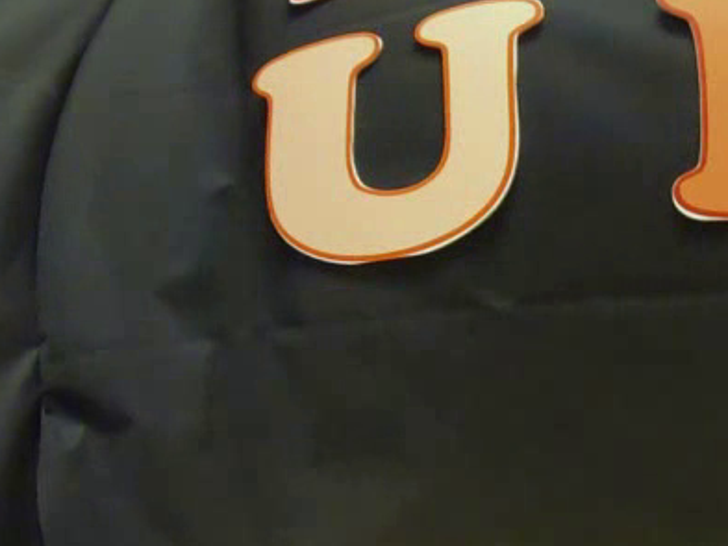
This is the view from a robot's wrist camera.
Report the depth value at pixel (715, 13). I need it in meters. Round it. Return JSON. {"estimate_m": 0.48}
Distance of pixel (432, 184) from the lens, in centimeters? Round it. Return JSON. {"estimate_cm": 55}
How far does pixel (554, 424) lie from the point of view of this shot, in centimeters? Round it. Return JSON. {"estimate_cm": 50}
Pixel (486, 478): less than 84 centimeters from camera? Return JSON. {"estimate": true}
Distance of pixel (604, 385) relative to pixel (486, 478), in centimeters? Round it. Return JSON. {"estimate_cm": 15}
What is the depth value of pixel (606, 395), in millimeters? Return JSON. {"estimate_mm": 482}
